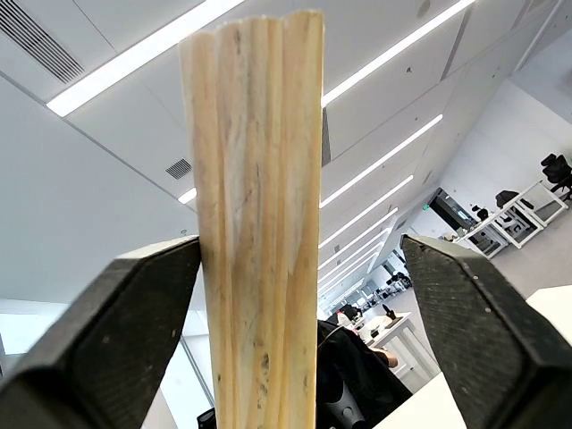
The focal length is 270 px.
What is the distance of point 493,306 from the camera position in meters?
0.056

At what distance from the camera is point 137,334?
62 mm

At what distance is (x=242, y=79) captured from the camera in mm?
80

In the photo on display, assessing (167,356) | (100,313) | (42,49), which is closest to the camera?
(100,313)

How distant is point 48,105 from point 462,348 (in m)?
1.809

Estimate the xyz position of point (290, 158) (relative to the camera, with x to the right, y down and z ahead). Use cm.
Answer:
(-0.1, -2.1, 8.2)

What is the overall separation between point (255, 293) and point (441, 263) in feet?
0.183

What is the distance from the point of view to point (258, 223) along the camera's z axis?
0.085 m

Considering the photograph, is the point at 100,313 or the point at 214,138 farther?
the point at 214,138

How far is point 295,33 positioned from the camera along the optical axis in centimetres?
7.7

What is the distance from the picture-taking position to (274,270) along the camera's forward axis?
0.086 meters

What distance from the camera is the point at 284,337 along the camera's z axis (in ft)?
0.294

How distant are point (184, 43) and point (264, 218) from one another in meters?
0.062

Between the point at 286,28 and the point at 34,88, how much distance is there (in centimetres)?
172.4

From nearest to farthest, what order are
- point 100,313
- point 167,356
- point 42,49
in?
point 100,313
point 167,356
point 42,49

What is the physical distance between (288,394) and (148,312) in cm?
5.6

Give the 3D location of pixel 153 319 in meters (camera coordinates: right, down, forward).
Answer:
(-0.035, 0.023, 0.069)

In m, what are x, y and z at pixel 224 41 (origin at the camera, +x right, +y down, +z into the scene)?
(-0.020, -0.055, 0.080)

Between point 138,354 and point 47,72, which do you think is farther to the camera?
point 47,72

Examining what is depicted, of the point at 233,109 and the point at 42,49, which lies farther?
the point at 42,49

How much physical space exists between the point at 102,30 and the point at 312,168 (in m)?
1.632

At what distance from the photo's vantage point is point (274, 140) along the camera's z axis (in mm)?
81

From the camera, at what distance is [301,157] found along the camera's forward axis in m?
0.082
